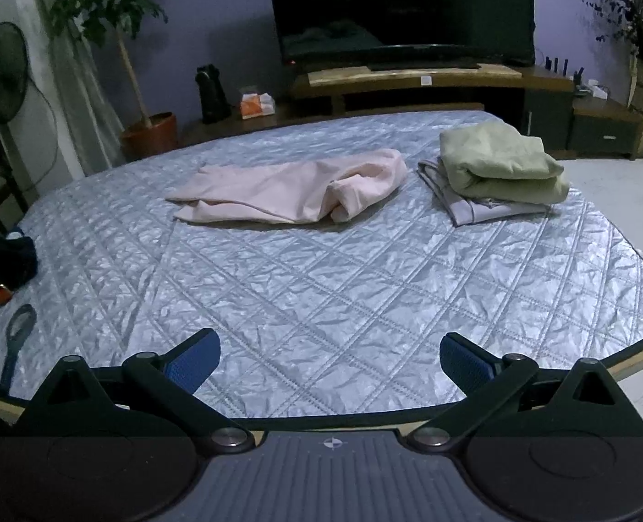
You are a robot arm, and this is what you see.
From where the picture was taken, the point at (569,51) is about 123 cm away.
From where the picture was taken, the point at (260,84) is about 142 cm away.
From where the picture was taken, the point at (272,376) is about 29 cm away.
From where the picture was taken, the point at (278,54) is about 134 cm away.
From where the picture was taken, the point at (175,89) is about 138 cm away.
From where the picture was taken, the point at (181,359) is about 10 cm away.
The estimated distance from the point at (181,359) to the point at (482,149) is 44 cm.
